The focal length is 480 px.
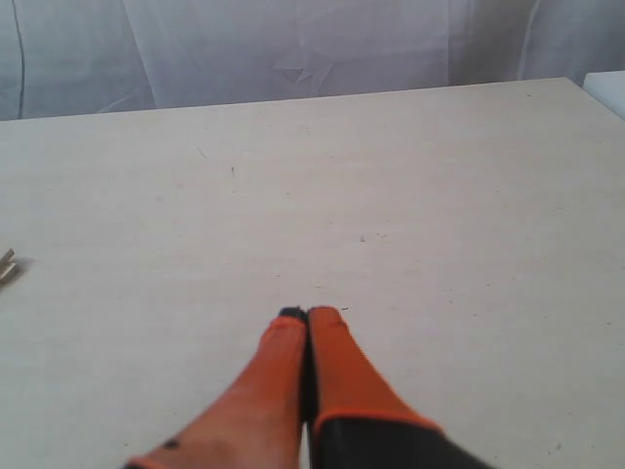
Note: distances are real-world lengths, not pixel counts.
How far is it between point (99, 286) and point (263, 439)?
1.204 feet

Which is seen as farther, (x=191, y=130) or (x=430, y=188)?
(x=191, y=130)

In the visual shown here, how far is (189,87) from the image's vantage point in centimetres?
78.6

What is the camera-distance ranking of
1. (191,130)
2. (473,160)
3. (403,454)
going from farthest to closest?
(191,130)
(473,160)
(403,454)

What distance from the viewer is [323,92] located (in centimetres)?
78.2

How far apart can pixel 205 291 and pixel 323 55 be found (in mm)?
498

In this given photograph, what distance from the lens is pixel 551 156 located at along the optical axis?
19.70 inches

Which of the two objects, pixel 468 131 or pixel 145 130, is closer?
pixel 468 131

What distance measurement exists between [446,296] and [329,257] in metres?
0.098

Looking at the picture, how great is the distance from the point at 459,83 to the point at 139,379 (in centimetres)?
65.6

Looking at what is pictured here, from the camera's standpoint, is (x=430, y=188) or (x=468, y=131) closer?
(x=430, y=188)

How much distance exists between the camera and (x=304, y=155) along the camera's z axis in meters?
0.540

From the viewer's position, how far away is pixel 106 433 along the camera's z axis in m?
0.293

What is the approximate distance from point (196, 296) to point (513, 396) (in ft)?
0.754

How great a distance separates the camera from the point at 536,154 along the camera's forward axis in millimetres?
506

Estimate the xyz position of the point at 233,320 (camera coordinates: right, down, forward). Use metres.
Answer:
(-0.058, 0.062, 0.356)

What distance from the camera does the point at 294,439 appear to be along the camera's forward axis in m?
0.067

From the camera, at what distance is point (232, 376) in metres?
0.318

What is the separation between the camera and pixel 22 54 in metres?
0.764

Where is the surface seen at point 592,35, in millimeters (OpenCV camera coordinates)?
(419, -298, 723)

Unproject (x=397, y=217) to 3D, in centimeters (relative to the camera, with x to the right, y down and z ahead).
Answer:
(7.7, -1.5, 43.8)

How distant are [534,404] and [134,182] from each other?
42.4cm

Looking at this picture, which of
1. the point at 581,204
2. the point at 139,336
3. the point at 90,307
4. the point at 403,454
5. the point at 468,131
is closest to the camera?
the point at 403,454
